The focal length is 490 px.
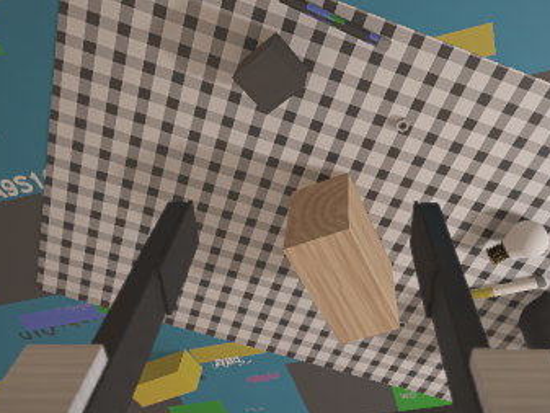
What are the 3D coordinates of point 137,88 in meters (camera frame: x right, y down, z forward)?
(-0.109, -0.095, 0.398)

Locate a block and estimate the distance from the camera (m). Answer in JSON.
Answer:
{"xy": [341, 260], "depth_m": 0.372}

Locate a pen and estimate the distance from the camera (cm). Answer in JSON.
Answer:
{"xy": [508, 288], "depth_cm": 46.2}

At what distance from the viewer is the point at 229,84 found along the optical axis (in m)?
0.385

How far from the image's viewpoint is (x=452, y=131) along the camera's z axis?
1.259 ft

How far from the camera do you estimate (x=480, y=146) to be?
0.388 meters

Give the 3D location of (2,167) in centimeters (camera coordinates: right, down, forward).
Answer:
(-24.2, -3.7, 46.1)

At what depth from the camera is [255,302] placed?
1.717ft

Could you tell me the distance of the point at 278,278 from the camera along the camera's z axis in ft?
1.639

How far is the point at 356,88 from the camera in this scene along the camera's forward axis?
1.225ft

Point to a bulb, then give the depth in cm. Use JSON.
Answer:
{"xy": [519, 242], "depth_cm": 40.6}

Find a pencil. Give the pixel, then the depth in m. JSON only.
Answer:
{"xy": [328, 18], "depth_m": 0.337}

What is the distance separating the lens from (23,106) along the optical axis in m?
0.422

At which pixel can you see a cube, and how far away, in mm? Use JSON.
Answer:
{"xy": [271, 74], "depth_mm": 337}

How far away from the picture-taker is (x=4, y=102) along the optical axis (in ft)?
1.382
